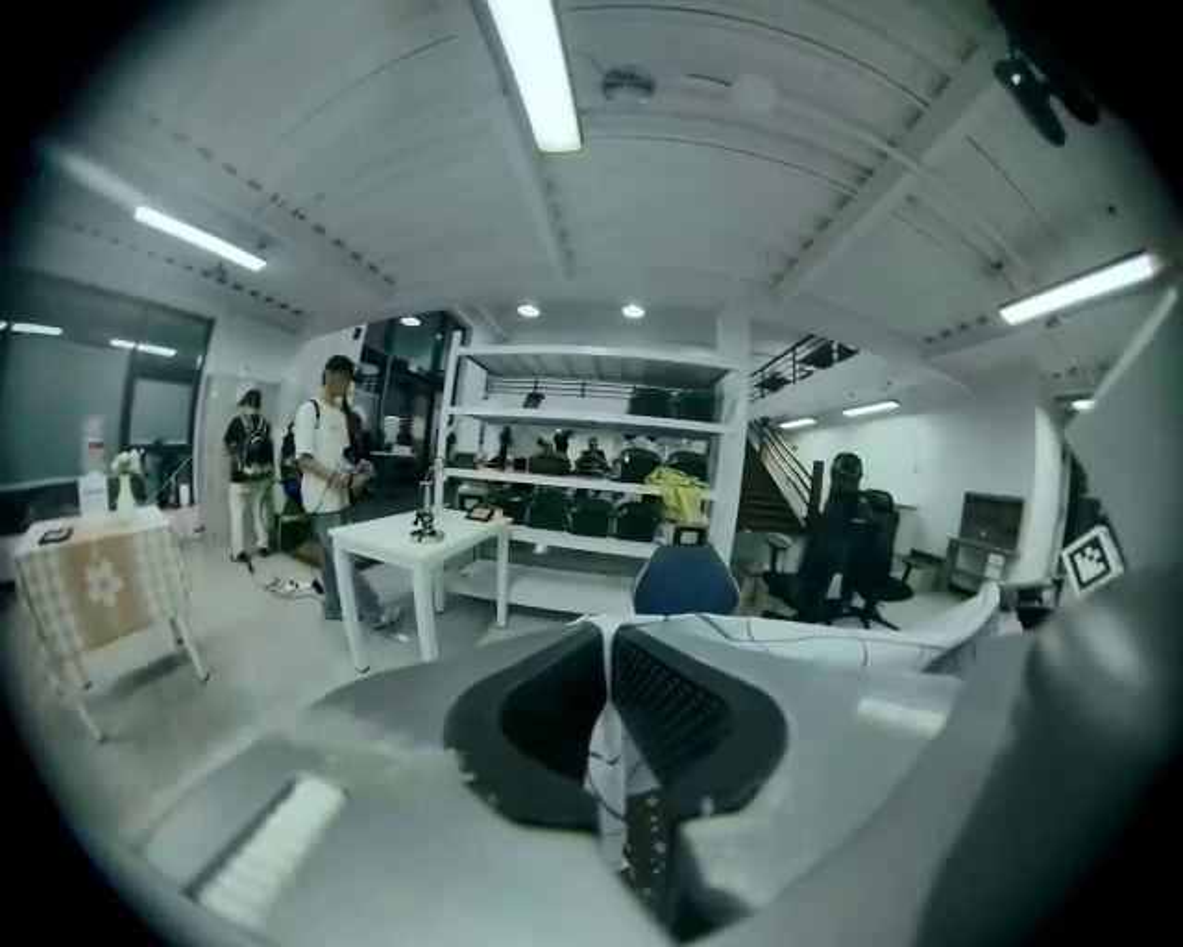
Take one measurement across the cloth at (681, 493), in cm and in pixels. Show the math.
Physical size ≈ 37.8 cm
Edge pixels: (663, 466), (698, 518)
Apparent size = √((698 - 663)² + (518 - 466)²) = 63 px
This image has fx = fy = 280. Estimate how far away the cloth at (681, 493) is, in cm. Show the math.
Distance from the camera = focal length · physical size / apparent size = 280 · 37.8 / 63 = 168.0 cm
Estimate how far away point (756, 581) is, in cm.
196.2
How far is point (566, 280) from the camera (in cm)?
200.9
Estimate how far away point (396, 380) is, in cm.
467.1
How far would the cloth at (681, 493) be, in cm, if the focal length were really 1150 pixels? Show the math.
Distance from the camera = focal length · physical size / apparent size = 1150 · 37.8 / 63 = 690.0 cm
